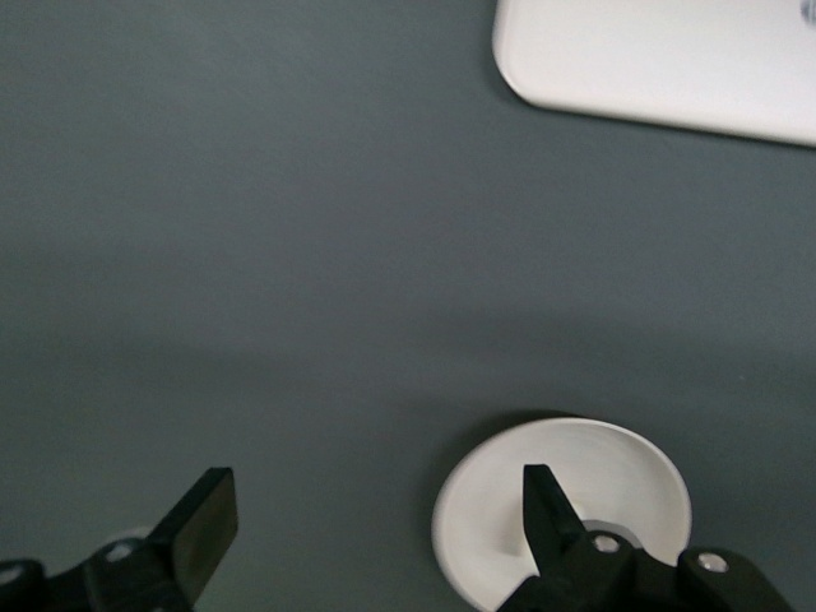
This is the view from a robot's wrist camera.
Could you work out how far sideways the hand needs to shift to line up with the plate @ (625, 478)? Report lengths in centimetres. 18.4 to the right
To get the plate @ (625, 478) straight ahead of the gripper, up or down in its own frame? down
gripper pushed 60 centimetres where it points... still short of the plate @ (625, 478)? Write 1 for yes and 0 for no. 0
